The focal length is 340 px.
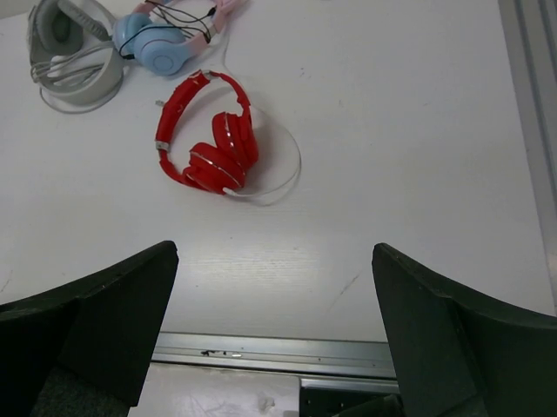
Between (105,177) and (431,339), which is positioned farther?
(105,177)

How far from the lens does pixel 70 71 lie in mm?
676

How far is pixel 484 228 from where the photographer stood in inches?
16.39

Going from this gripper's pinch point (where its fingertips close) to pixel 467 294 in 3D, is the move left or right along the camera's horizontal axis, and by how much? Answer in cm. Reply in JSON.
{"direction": "right", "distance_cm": 5.3}

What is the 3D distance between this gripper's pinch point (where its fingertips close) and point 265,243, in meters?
0.34

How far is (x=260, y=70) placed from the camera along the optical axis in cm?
57.0

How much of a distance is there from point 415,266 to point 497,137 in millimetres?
417

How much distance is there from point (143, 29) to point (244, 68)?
0.578ft

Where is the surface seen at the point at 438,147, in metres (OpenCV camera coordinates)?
(0.205, -0.079, 0.458)

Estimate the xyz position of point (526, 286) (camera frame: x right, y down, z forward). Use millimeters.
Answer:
(276, 93, 389)

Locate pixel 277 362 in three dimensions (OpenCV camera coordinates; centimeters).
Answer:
(-1.2, 20.4, 44.3)

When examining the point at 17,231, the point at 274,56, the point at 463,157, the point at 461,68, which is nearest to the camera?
the point at 463,157

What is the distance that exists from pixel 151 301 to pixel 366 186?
0.39 meters

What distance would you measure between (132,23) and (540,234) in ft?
2.25

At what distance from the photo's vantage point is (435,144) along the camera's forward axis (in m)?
0.46

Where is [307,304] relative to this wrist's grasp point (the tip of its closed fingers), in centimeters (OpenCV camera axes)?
(3.4, 11.1, 30.2)

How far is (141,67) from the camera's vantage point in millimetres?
648

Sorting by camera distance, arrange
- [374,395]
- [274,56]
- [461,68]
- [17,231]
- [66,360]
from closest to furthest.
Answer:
[66,360] → [374,395] → [461,68] → [274,56] → [17,231]

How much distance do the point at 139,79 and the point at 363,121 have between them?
43.0cm

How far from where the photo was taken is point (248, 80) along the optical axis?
0.57 meters

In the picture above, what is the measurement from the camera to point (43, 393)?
0.07 m

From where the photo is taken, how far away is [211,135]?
0.56m

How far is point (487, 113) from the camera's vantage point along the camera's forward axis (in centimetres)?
45.2

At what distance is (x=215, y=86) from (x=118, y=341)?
55.2 centimetres

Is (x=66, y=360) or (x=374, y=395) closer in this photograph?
(x=66, y=360)

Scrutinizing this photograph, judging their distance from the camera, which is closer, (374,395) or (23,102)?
(374,395)

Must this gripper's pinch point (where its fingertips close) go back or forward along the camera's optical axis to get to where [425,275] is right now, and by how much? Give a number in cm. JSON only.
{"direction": "back", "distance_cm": 4.6}
